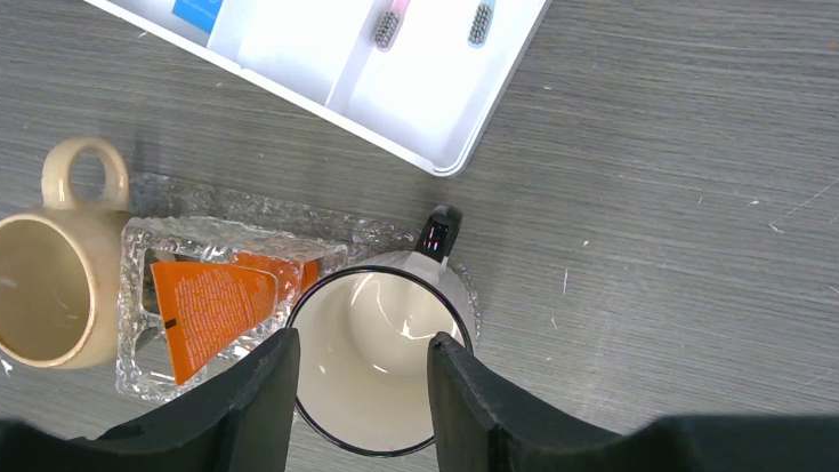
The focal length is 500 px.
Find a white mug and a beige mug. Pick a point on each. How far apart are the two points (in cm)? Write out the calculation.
White mug: pixel (370, 314), depth ≈ 30.9 cm
Beige mug: pixel (47, 256), depth ≈ 30.8 cm
Offset in the image plane ≈ 20.7 cm
Depth offset = 30.9 - 30.8 = 0.1 cm
Total distance = sqrt(offset in the image plane^2 + depth offset^2) = sqrt(20.7^2 + 0.1^2) = 20.7 cm
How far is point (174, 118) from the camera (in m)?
0.333
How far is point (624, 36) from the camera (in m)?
0.266
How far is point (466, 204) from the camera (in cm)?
29.9
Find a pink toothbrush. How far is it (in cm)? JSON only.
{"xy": [387, 29], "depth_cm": 29.1}
